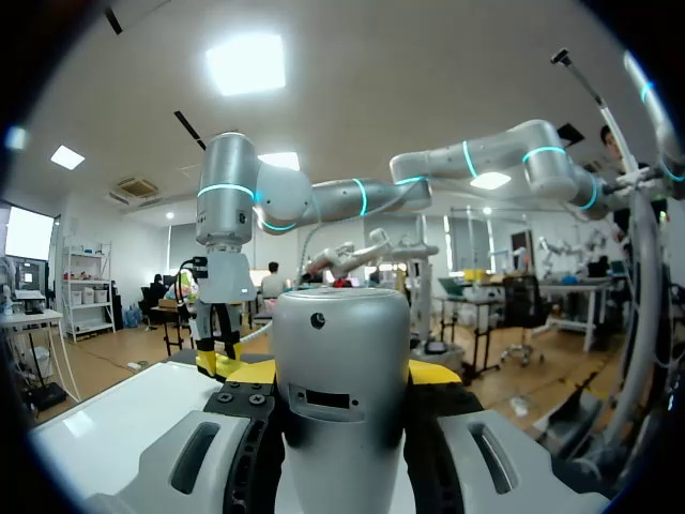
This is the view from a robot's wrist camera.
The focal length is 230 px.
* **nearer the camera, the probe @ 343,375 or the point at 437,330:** the probe @ 343,375
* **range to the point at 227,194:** 0.29 metres
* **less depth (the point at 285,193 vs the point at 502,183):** the point at 285,193
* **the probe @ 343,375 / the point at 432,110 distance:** 2.62 metres
